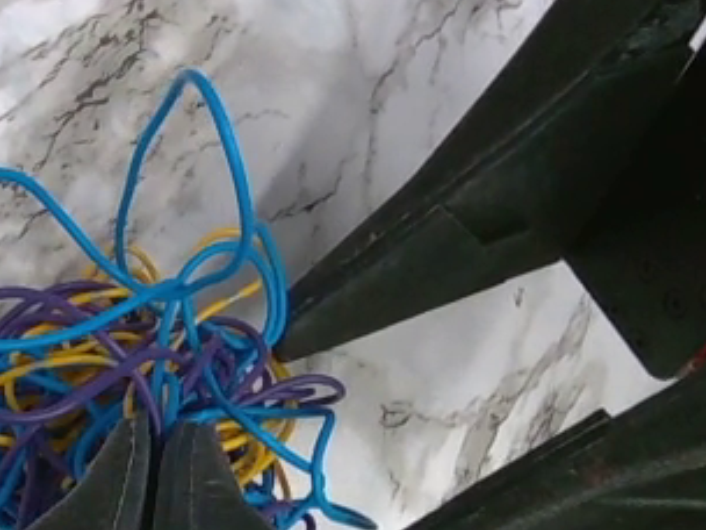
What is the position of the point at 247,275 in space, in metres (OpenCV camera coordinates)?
(-0.026, 0.003, 0.225)

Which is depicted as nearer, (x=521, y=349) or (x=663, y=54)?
(x=663, y=54)

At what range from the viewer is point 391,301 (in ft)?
0.649

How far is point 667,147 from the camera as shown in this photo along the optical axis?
0.197 metres

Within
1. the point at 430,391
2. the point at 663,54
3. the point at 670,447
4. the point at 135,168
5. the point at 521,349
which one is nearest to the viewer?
the point at 670,447

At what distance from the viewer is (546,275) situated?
0.325m

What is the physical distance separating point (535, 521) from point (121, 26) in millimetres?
134

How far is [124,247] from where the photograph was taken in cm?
20.0

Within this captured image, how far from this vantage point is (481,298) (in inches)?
11.75

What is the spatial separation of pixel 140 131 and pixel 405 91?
0.304 ft

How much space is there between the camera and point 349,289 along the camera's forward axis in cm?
18.6

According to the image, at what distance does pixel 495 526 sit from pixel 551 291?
7.08 inches

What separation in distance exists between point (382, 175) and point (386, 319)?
0.071 m

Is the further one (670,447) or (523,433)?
(523,433)

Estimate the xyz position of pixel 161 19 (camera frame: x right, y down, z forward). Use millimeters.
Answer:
(-44, -56, 210)

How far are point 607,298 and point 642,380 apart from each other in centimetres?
17.1

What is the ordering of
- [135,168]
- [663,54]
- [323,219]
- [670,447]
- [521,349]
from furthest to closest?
[521,349] > [323,219] > [135,168] > [663,54] > [670,447]

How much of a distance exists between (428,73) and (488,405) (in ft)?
0.349

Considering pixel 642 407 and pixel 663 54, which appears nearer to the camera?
pixel 642 407

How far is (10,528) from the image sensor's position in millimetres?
167

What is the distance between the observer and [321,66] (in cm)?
24.7

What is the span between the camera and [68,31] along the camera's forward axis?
19.2 centimetres

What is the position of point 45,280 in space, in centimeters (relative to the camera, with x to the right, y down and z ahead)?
(-6.5, 0.3, 18.7)
